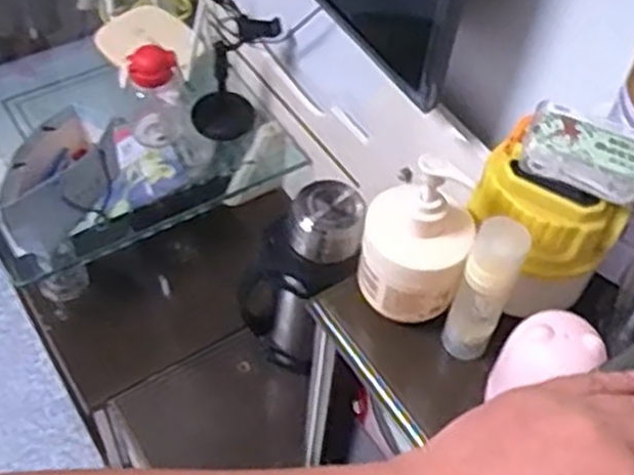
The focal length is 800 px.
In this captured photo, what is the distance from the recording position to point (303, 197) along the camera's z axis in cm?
106.4

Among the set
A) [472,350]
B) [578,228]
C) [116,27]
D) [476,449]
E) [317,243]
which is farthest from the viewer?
[116,27]

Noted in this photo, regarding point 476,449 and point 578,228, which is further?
point 578,228

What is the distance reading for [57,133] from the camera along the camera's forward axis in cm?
121.5

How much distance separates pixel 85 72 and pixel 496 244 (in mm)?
1399

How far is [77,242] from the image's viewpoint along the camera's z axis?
125.5cm

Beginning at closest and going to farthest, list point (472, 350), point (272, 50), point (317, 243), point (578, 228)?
point (578, 228) → point (472, 350) → point (317, 243) → point (272, 50)

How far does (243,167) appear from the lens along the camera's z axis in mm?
1366

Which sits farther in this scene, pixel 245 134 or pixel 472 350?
pixel 245 134

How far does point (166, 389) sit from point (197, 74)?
0.595 meters

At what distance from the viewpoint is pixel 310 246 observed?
1057 mm

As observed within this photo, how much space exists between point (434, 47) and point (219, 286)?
2.547 ft

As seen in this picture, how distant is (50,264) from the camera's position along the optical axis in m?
1.253

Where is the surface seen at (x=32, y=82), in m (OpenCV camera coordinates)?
(-0.611, -0.333, 1.717)

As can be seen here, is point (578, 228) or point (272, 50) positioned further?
point (272, 50)

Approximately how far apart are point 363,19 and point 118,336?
2.471 feet

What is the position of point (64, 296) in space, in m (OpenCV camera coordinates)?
(-0.419, 0.097, 1.340)

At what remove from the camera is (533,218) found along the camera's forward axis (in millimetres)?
548

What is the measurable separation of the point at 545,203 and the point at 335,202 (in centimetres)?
51.2

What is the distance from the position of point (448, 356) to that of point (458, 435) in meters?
0.256

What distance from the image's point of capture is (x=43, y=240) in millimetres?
1230

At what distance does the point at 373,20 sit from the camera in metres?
1.446

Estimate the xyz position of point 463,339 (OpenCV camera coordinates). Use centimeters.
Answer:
(10.6, 7.4, 58.1)
